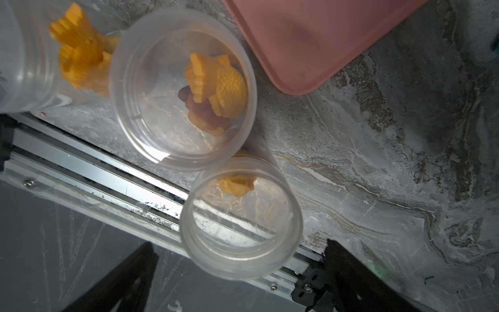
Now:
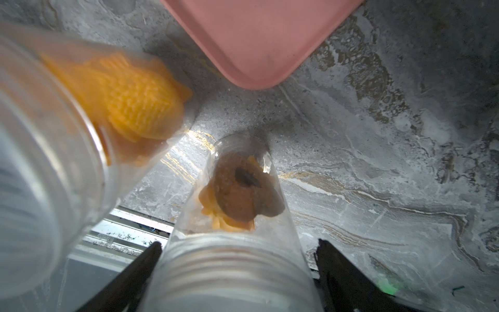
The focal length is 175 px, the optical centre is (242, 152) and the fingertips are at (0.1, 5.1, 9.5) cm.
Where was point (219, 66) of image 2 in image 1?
[269, 74]
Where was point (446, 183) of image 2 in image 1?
[420, 183]
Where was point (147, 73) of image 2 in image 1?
[236, 71]
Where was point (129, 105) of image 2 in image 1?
[227, 89]
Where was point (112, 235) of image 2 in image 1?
[149, 204]
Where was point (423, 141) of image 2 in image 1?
[404, 148]
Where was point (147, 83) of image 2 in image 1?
[236, 78]
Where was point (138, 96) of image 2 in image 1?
[232, 84]
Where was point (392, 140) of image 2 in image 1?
[383, 145]
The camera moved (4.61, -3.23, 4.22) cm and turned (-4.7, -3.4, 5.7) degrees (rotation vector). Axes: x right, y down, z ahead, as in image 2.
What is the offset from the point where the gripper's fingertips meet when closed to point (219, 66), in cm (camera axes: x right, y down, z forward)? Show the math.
Match in image 1: (269, 74)
Lens distortion: small
Without the rotation = (269, 74) rotated by (4.7, 3.4, -5.7) degrees = (272, 52)
Parallax in x = 272 - 219 = 53 px
Pixels from centre = 272 - 242 = 30 px
Depth = (focal length * move right - pixels from centre * move ahead) / parallax = (175 * 4.61 - 30 * 4.22) / 53 = (806.75 - 126.6) / 53 = 680.15 / 53 = 12.8 cm
Right of the camera ≈ -1.6 cm
Down from the camera ≈ -5.9 cm
From the fingertips = (right, down, depth) - fingertips = (-1.6, -5.9, 12.8) - (0.1, 5.1, 9.5) = (-1.7, -11.0, 3.3) cm
Between the fingers? no
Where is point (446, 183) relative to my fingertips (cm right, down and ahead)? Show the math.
Match in image 1: (420, 183)
Lens distortion: small
Without the rotation = (420, 183) rotated by (4.7, 3.4, -5.7) degrees = (443, 151)
Parallax in y = 151 - 183 = -32 px
Pixels from centre = 151 - 152 = -1 px
Depth = (focal length * move down - pixels from centre * move ahead) / parallax = (175 * (-3.23) - (-1) * 4.22) / (-32) = (-565.25 - (-4.22)) / (-32) = -561.03 / (-32) = 17.5 cm
Right of the camera ≈ 20.5 cm
Down from the camera ≈ 2.9 cm
From the fingertips = (right, down, depth) - fingertips = (20.5, 2.9, 17.5) - (0.1, 5.1, 9.5) = (20.4, -2.2, 8.0) cm
Between the fingers? no
